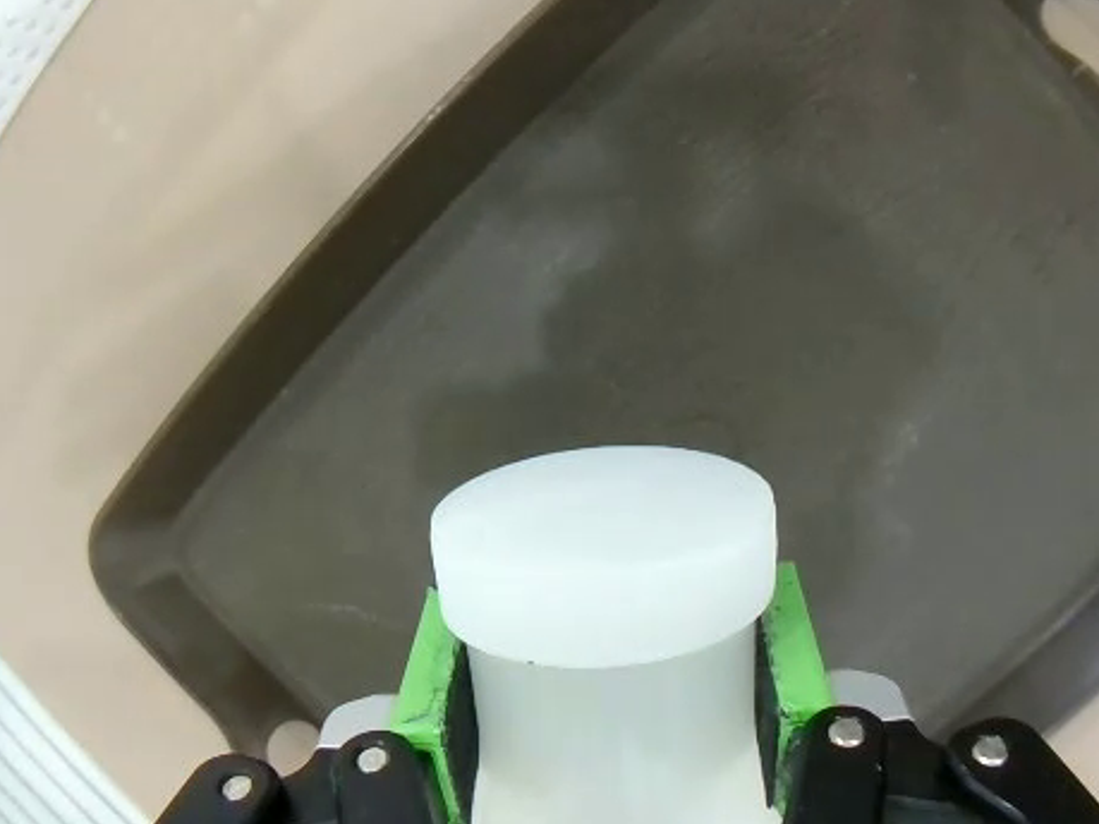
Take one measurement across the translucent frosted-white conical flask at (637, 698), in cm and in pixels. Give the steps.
True span ≈ 4.2 cm
Opposite edges: (474, 700), (751, 698)
Apparent span = √((751 - 474)² + (700 - 698)²) = 277 px
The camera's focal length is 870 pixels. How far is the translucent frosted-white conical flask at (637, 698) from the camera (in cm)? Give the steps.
Depth = focal length · true span / apparent span = 870 · 4.2 / 277 = 13.2 cm
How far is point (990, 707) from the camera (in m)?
0.28
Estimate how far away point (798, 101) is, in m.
0.25
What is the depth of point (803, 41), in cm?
24.8
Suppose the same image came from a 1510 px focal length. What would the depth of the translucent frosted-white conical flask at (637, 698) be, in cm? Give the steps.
Depth = focal length · true span / apparent span = 1510 · 4.2 / 277 = 22.9 cm
